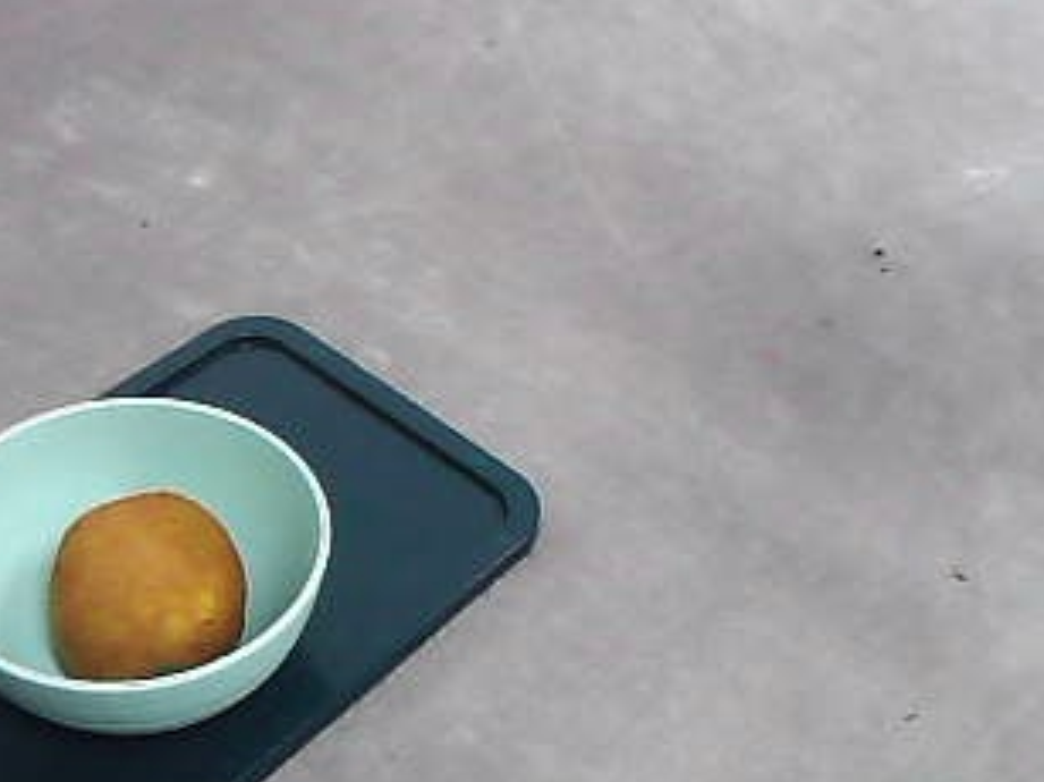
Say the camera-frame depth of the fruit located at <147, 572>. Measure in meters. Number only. 0.477
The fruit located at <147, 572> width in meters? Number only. 0.059
